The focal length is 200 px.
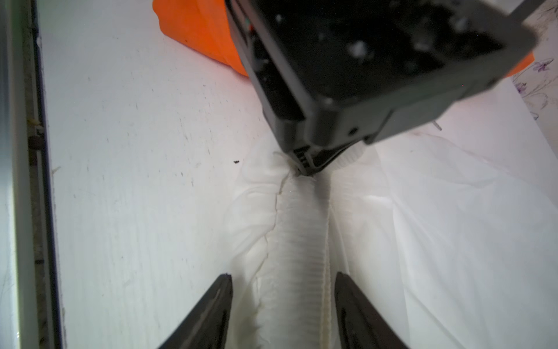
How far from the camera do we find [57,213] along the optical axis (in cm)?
12.3

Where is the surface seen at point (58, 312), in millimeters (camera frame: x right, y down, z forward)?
(-126, 74, 111)

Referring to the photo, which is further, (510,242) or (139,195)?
(510,242)

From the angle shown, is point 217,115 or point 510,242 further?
point 510,242

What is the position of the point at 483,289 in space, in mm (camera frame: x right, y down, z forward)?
(227, 121, 218)

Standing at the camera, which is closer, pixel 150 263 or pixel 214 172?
pixel 150 263

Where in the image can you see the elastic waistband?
(302, 241)

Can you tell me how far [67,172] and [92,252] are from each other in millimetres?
53

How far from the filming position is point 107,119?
0.145m

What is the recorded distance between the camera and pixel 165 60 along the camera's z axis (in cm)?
17.1

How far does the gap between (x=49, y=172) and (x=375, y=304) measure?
261mm

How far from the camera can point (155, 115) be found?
15.6 cm

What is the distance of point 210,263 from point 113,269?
0.058m

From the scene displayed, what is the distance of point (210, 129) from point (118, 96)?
0.071 metres

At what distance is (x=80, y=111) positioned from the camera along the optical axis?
141 millimetres

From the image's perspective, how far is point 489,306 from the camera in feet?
0.703

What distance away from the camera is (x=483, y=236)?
0.242 m

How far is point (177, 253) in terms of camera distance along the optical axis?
0.446 feet
